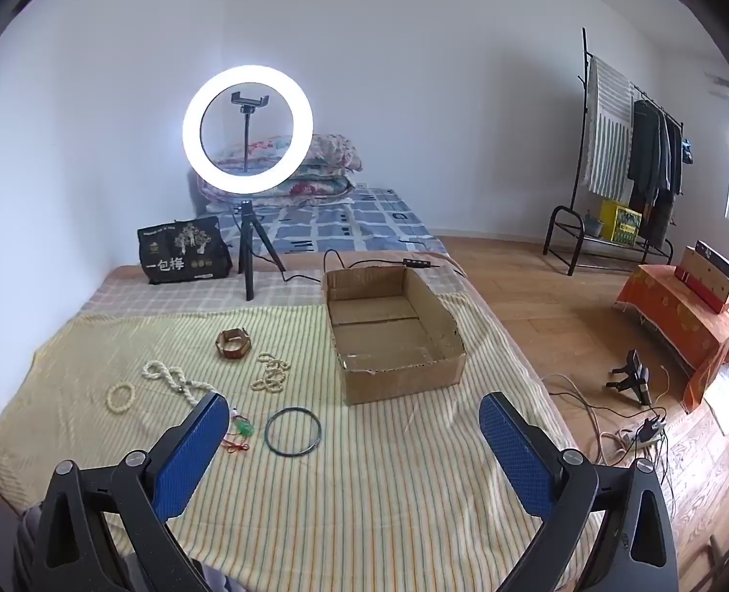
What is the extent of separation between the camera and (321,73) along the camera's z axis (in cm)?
135.2

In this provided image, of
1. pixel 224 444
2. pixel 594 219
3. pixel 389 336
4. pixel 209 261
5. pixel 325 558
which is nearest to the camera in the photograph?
pixel 325 558

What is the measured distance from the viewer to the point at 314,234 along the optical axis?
94.9 cm

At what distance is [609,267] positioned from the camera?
169.3 cm

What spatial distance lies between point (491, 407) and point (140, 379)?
0.48 meters

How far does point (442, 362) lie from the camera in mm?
342

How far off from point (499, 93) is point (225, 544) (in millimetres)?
2206

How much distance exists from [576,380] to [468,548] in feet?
2.84

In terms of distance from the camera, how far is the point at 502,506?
0.761 feet

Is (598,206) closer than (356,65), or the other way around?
(356,65)

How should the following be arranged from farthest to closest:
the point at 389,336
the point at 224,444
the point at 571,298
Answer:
the point at 571,298 > the point at 389,336 > the point at 224,444

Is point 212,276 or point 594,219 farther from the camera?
point 594,219

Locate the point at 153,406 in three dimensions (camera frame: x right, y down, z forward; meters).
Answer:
(-0.294, 0.152, 0.321)

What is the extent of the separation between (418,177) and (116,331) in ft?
5.66

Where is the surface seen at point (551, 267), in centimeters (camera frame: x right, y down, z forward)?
(117.2, -18.8, 159.9)

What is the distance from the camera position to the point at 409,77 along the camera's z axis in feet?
4.57

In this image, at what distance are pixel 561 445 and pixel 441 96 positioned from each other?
182.6 cm

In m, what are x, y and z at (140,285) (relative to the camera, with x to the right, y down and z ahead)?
(-0.568, -0.034, 0.606)

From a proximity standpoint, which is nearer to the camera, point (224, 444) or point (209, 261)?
point (224, 444)

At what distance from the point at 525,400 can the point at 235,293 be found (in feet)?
1.87

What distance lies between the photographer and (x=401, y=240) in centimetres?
91.5

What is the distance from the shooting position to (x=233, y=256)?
77.0cm

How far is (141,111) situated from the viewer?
2.129 feet
